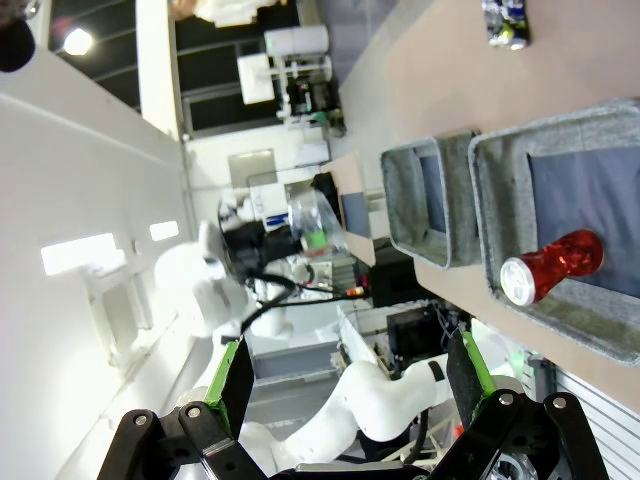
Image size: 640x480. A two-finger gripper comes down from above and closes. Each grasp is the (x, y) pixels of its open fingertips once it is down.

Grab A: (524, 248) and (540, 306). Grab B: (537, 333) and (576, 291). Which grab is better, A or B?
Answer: A

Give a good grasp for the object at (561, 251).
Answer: [[529, 241], [544, 309]]

